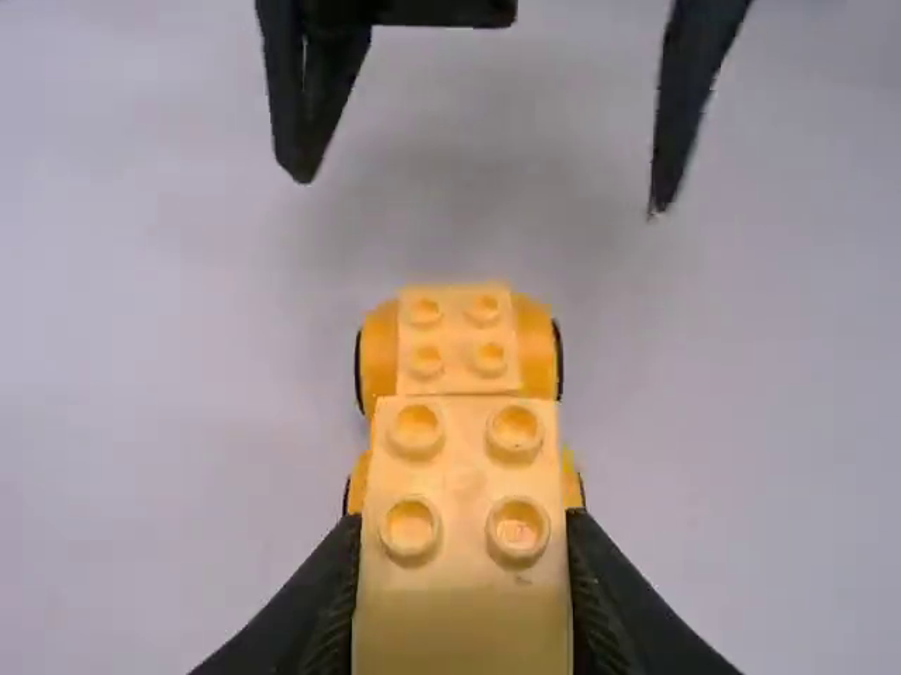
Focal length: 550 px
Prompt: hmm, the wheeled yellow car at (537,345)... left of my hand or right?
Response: right

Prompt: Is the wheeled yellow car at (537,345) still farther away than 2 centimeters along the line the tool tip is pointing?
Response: yes

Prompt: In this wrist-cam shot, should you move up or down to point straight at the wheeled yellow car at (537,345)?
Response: up

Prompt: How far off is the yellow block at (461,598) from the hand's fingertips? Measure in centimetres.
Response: 1.4 centimeters

